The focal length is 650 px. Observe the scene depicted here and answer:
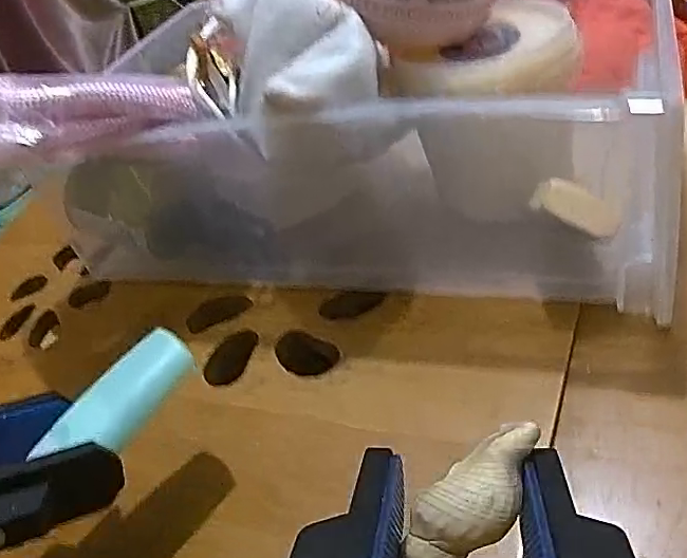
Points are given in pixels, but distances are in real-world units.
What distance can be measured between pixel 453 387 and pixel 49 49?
201.6cm

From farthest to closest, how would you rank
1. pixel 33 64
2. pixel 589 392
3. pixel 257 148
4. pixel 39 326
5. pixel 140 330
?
pixel 33 64
pixel 39 326
pixel 140 330
pixel 257 148
pixel 589 392

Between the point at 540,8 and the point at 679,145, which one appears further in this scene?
the point at 540,8

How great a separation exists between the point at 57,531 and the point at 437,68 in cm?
19.6

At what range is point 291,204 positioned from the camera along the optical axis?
211mm

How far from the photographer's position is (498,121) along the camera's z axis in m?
0.158

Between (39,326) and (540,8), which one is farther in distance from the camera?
(39,326)

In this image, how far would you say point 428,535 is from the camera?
0.107 meters

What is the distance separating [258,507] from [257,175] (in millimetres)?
101

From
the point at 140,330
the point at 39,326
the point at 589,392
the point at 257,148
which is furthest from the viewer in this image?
the point at 39,326

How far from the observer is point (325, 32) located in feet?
0.639

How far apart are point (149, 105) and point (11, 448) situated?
11.9cm

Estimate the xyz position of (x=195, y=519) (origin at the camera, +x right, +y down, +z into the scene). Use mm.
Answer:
(-46, 70, 181)

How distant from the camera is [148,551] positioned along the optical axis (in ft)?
0.579

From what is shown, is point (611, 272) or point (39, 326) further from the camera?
point (39, 326)

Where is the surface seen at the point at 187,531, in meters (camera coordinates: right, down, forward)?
(-0.048, 0.072, 0.178)

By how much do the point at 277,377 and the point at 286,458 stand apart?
0.109ft

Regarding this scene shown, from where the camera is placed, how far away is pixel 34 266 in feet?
1.097

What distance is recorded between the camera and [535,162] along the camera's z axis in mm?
163

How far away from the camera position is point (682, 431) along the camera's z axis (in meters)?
0.155

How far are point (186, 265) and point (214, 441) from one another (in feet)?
0.278

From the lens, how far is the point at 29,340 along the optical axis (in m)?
0.281

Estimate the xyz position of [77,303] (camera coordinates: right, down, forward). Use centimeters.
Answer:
(-12.6, 1.0, 28.9)
